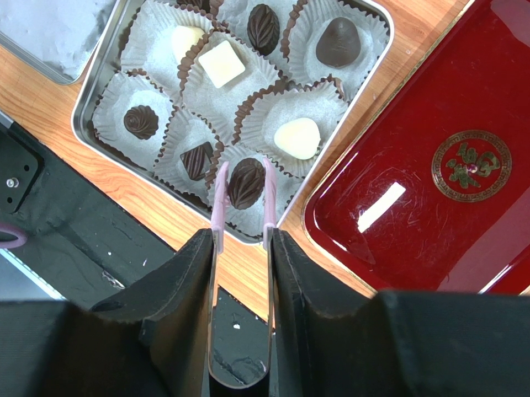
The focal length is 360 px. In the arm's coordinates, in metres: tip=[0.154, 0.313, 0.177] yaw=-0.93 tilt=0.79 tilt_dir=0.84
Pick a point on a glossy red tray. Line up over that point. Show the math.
Glossy red tray: pixel (472, 165)
Spot straight below the gripper: (276, 200)
Offset right in the image ≈ 0.147 m
Offset up in the image ≈ 0.025 m
Image right, in the arm's axes = (cos(yaw), sin(yaw)) = (cos(-0.93), sin(-0.93)) = (0.598, -0.802)
Image up, in the arm's axes = (-sin(yaw), cos(yaw)) = (0.802, 0.598)
Move = offset right × image right + offset up × image up = 0.147 × (0.598, -0.802) + 0.025 × (0.802, 0.598) = (0.108, -0.103) m
Target = tip + move = (0.154, 0.313) + (0.108, -0.103) = (0.262, 0.210) m
Length of the move = √(0.108² + (-0.103)²) = 0.149 m
Lined up before moving (within 0.02 m)? 0.149 ≥ 0.02, so no
